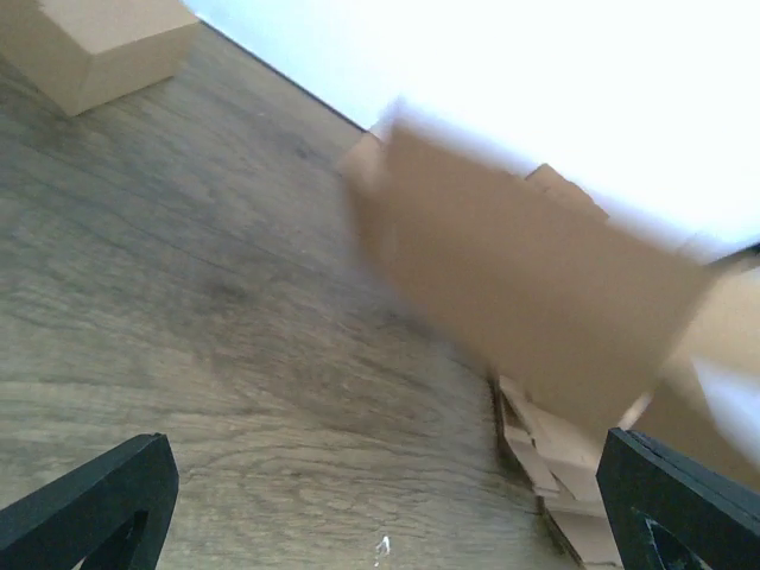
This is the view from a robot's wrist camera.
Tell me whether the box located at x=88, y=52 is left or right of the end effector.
I'm going with left.
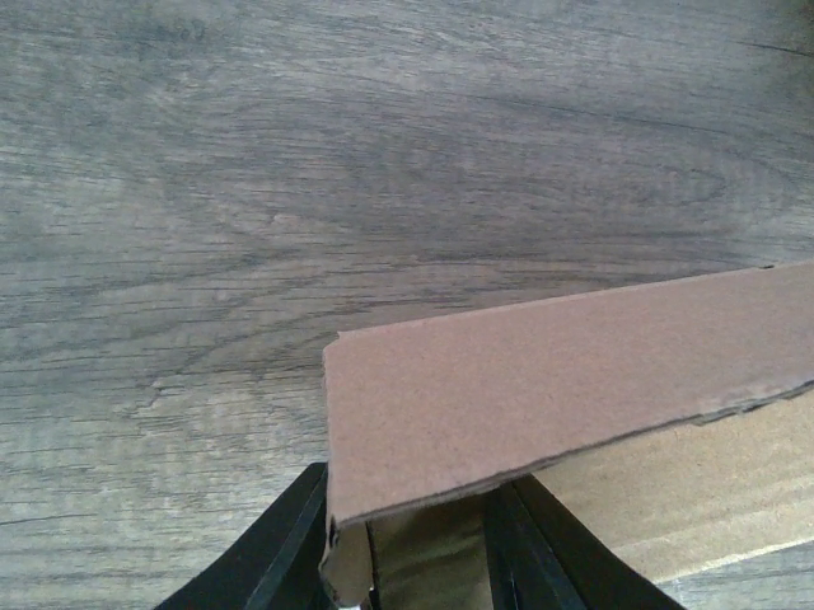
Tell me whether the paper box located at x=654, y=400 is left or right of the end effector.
I'm going with right.
